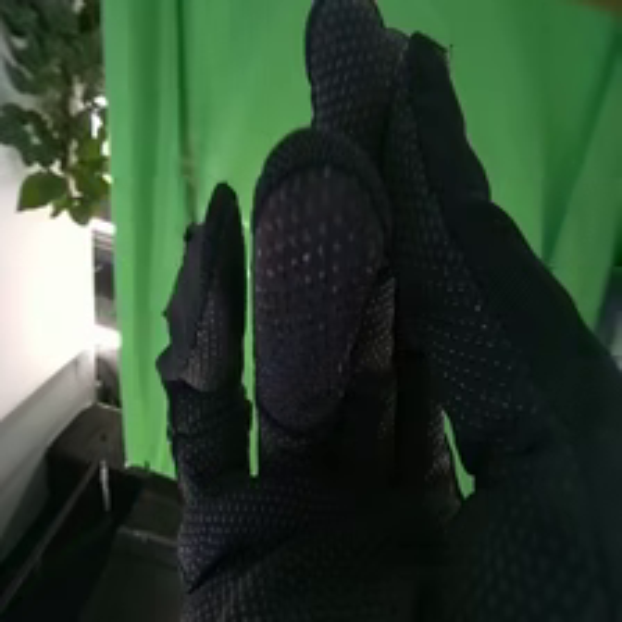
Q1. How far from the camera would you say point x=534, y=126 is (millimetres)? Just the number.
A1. 1022

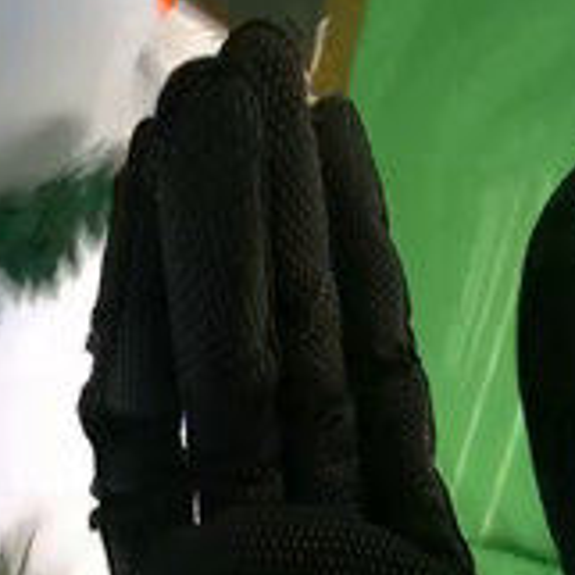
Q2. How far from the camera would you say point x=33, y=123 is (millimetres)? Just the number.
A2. 149

